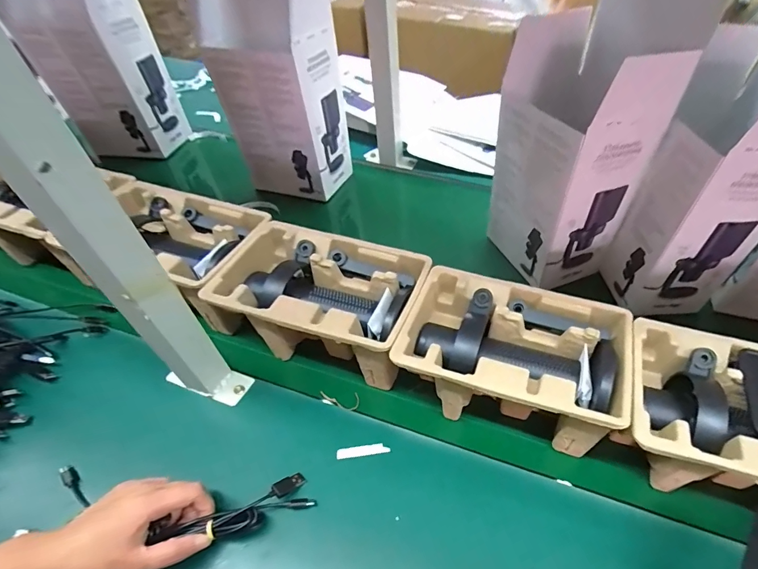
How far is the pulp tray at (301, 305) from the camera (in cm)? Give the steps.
Edges: (202, 288), (394, 344)
True span ≈ 25.0 cm
Apparent span = √((394 - 202)² + (344 - 288)²) = 200 px
Focal length ≈ 400 px
Distance = focal length × true span / apparent span = 400 × 25.0 / 200 = 50.0 cm
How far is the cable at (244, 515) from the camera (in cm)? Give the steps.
Edges: (145, 545), (298, 495)
True span ≈ 15.2 cm
Apparent span = √((298 - 145)² + (545 - 495)²) = 161 px
Distance = focal length × true span / apparent span = 400 × 15.2 / 161 = 37.8 cm
